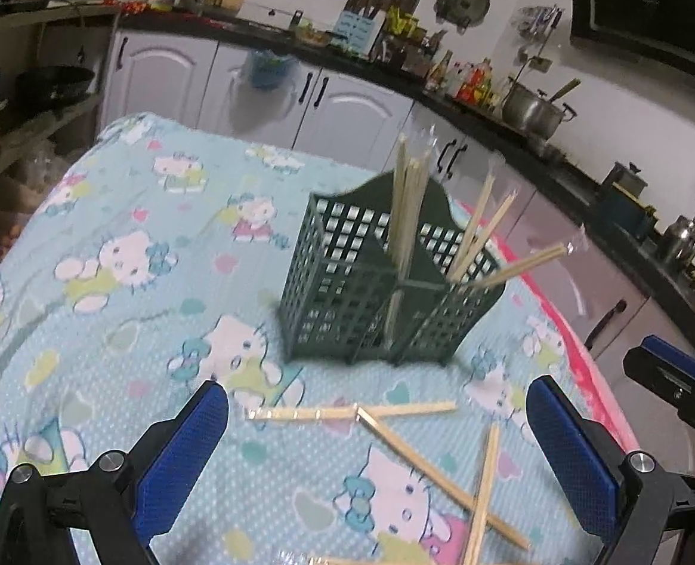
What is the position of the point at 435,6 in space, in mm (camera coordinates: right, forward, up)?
(444, 1536, 1492)

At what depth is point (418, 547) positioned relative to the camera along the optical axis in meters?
0.20

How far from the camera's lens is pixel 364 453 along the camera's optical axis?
0.26 m

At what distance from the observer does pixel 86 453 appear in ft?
0.57

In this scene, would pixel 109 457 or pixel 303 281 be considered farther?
pixel 303 281

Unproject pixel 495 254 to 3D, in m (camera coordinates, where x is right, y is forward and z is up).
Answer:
(0.276, 0.649, 0.054)

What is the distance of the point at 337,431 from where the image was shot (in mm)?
266

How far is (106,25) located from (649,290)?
5.731 feet

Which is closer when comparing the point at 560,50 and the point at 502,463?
the point at 502,463

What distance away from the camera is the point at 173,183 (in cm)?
45.5

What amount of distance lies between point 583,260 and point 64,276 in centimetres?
82.4

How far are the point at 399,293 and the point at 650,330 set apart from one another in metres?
0.52

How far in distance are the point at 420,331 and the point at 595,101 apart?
146.0cm

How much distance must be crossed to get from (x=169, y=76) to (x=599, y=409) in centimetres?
156.4

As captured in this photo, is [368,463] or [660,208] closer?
[368,463]

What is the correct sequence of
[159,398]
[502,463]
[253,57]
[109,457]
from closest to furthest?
[109,457], [159,398], [502,463], [253,57]

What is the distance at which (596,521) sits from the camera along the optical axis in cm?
5.4

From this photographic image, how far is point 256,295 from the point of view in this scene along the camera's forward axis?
0.35 m

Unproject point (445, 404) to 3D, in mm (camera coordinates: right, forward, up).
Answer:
(90, 320, -113)

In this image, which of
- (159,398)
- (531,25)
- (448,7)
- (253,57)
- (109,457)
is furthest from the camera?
(448,7)

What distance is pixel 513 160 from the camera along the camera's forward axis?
84.6 centimetres

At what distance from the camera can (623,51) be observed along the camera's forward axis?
900 mm

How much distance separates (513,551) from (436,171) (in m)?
1.15
